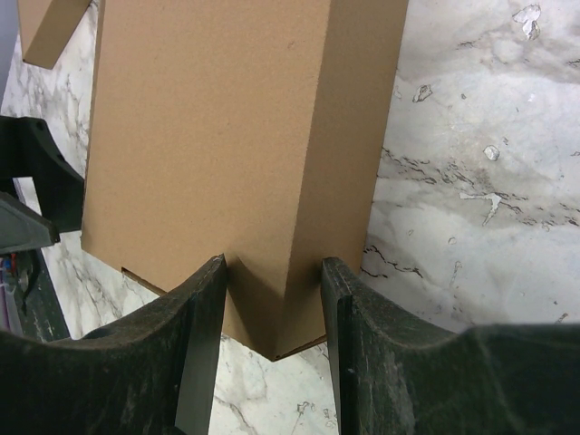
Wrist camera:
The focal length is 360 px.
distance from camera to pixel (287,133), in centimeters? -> 13.2
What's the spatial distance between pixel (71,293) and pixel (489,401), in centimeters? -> 47.5
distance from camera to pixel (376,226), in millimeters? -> 176
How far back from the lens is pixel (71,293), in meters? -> 0.414
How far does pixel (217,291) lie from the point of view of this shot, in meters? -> 0.125
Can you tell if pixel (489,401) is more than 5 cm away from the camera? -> no
